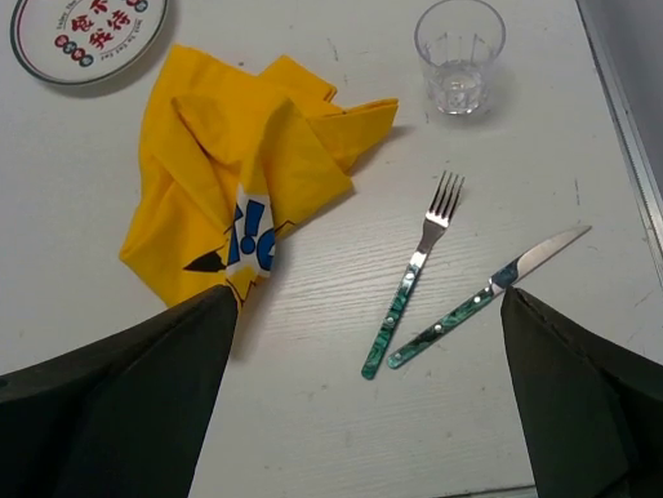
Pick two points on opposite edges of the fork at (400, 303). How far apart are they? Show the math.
True size ~ 22.1 cm
Edge pixels: (368, 379), (456, 175)
Apparent size = sqrt((456 - 368)**2 + (379 - 175)**2) = 222 px
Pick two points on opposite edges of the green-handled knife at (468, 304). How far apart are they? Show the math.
True size ~ 22.4 cm
Edge pixels: (389, 363), (575, 227)
Apparent size = sqrt((575 - 389)**2 + (363 - 227)**2) = 230 px
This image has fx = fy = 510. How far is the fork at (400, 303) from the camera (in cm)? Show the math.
Distance = focal length * true size / apparent size = 510 * 22.1 / 222 = 50.8 cm
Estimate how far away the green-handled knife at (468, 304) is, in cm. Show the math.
Distance = focal length * true size / apparent size = 510 * 22.4 / 230 = 49.7 cm
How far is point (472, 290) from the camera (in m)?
0.488
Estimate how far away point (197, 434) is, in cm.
12.3
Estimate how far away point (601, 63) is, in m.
0.540
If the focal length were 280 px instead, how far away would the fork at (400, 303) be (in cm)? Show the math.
Distance = focal length * true size / apparent size = 280 * 22.1 / 222 = 27.9 cm
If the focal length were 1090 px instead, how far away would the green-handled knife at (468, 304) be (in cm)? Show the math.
Distance = focal length * true size / apparent size = 1090 * 22.4 / 230 = 106.2 cm
